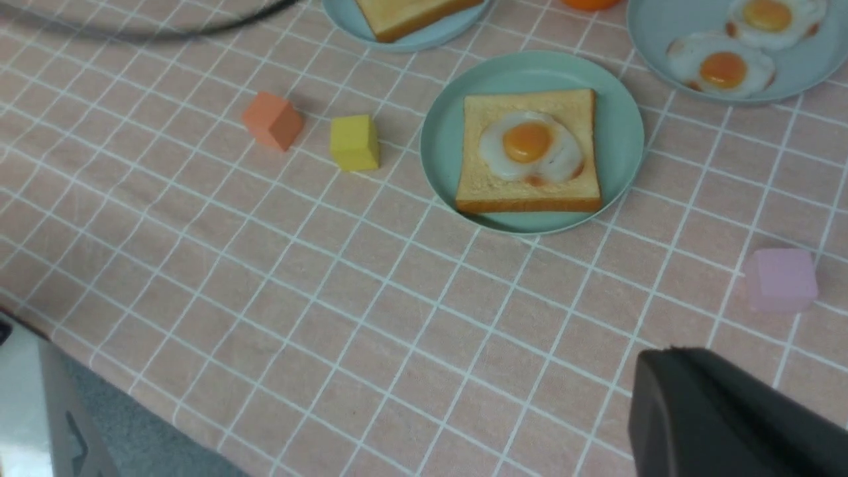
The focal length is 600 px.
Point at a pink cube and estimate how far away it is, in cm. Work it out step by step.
Position in the image: (780, 279)
Opposite edges: (780, 248), (780, 313)
Size in the image = 313 - 248 = 65 px
True size ~ 4.5 cm
Depth = focal length * true size / size in the image = 600 * 4.5 / 65 = 41.5 cm
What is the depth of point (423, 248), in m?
0.500
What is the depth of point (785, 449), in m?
0.081
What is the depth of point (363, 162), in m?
0.533
